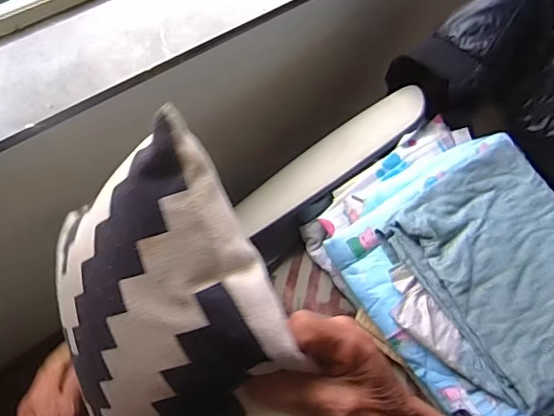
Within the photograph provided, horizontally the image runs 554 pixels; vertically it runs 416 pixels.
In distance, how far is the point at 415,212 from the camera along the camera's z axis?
2.770 ft

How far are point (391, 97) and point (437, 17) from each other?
258 mm

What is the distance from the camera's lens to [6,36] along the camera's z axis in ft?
2.270

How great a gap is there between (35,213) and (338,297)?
23.05 inches

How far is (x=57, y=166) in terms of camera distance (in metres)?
0.851

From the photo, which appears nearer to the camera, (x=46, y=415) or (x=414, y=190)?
(x=46, y=415)

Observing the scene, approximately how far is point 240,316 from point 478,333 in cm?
59.5

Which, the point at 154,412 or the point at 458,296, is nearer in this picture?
the point at 154,412

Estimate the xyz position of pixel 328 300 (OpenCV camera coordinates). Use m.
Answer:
(0.090, 0.172, 0.937)

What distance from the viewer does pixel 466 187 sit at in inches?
34.24

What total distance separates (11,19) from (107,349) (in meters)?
0.611

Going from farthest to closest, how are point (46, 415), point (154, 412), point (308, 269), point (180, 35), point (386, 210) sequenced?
point (308, 269), point (386, 210), point (180, 35), point (46, 415), point (154, 412)

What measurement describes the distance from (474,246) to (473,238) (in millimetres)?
12

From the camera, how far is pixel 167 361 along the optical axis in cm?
31.6

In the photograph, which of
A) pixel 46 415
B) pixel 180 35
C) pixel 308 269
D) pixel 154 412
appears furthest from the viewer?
pixel 308 269

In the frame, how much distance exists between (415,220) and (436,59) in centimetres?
30.7

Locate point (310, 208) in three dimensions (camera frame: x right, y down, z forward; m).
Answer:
(0.060, -0.001, 0.949)

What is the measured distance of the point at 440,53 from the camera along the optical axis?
909 millimetres

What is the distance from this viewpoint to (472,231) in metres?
0.843

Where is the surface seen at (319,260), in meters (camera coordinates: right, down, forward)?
(0.075, 0.099, 0.949)

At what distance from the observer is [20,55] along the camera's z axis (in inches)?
26.57

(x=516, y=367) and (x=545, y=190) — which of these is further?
(x=545, y=190)

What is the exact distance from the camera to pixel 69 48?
694 mm
